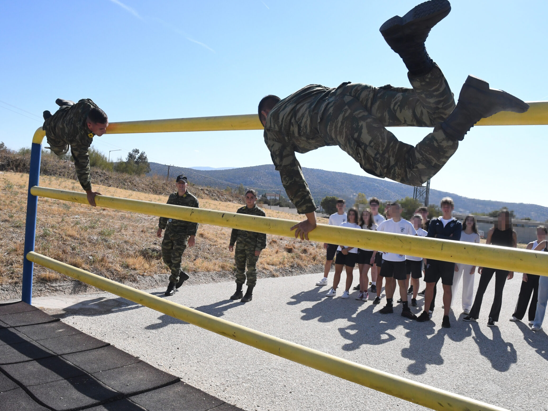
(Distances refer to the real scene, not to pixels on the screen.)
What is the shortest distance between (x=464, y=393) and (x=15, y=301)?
476 cm

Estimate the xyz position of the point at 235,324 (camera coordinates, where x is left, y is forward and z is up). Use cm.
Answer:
(24, 251, -74)

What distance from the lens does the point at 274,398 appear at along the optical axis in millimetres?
3132

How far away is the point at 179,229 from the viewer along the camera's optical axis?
6.73m

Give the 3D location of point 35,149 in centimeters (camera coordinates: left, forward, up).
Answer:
(258, 447, 61)

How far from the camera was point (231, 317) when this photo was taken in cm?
568

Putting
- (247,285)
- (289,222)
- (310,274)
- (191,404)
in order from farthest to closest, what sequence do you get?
(310,274) > (247,285) > (191,404) > (289,222)

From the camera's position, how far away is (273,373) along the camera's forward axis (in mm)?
3650

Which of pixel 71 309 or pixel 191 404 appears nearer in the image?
pixel 191 404

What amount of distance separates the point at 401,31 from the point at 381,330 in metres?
4.61

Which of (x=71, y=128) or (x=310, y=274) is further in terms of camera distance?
(x=310, y=274)

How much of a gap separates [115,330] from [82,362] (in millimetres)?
1432

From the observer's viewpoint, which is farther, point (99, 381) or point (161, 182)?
point (161, 182)

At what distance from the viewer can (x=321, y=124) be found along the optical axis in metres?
2.23

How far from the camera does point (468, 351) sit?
488 centimetres

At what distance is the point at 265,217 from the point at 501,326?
5.53 m

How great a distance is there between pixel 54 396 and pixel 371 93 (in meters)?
2.68

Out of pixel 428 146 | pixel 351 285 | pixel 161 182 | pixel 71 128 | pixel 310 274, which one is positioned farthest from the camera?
pixel 161 182

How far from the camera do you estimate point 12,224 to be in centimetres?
857

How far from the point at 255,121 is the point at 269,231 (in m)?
0.84

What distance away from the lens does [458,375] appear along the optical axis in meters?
4.03

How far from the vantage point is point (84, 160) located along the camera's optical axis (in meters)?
3.73

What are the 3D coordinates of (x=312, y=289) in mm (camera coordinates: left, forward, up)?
(-797, 8363, -1741)
